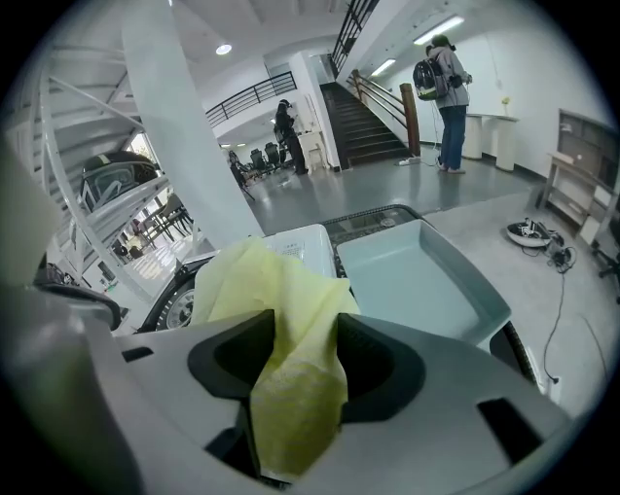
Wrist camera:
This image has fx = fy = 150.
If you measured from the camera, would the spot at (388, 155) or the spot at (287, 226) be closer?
the spot at (287, 226)
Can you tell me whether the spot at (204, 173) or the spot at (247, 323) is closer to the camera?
the spot at (247, 323)
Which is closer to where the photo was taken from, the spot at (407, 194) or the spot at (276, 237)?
the spot at (276, 237)
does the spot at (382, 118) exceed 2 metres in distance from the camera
yes
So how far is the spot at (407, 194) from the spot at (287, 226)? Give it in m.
approximately 1.36 metres
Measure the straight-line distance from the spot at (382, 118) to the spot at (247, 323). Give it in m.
approximately 4.08 metres
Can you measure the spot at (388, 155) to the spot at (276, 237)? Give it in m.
approximately 2.87 metres
